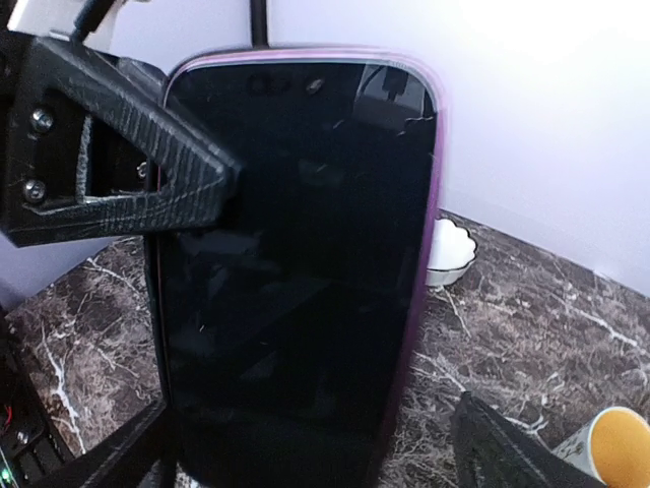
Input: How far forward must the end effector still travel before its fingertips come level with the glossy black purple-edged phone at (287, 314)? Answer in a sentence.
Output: The glossy black purple-edged phone at (287, 314) lies ahead of the gripper tips, along the gripper axis, by 0.011 m.
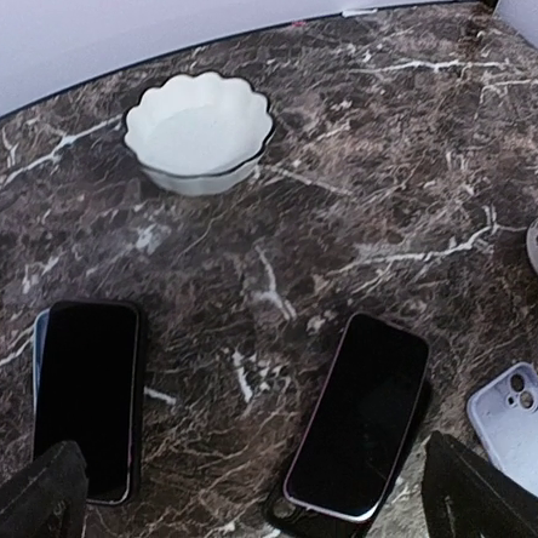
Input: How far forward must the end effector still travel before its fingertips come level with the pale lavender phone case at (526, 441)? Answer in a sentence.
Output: The pale lavender phone case at (526, 441) lies ahead of the gripper tips, along the gripper axis, by 0.116 m.
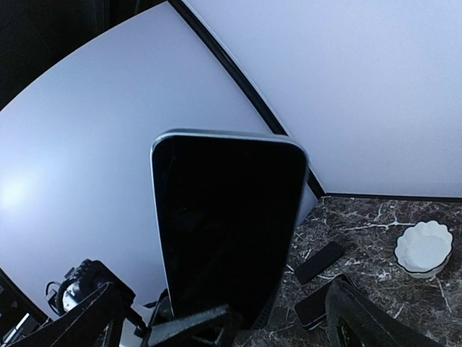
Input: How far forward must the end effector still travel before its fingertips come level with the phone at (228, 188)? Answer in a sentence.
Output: The phone at (228, 188) lies ahead of the gripper tips, along the gripper axis, by 0.038 m.
